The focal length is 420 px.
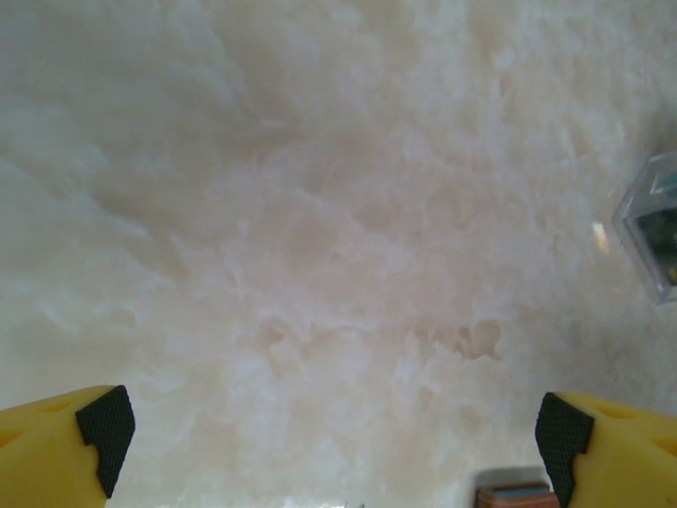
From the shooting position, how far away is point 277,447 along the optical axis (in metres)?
0.21

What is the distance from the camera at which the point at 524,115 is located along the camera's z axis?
1.021 feet

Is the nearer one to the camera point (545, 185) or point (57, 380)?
point (57, 380)

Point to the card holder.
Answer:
(515, 495)

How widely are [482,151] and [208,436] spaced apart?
24.4 centimetres

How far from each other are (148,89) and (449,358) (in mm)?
224

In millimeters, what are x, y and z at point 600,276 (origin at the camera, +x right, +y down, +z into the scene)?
(228, 16, 349)

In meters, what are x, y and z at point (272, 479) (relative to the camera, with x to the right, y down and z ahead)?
(-0.029, 0.110, 0.204)

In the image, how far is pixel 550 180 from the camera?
32.3 centimetres

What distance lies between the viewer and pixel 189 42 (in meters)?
0.20

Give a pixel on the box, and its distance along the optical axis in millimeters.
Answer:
(656, 228), 368 millimeters

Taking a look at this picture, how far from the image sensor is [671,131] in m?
0.42

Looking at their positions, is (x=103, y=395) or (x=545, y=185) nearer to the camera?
(x=103, y=395)

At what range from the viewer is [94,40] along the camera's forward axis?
0.578 feet

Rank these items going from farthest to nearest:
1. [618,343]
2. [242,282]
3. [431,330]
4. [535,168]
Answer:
[618,343], [535,168], [431,330], [242,282]

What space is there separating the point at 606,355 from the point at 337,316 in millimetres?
265

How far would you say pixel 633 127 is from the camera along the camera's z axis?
1.272ft

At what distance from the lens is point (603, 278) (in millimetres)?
352

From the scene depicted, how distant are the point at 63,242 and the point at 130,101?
2.66 inches
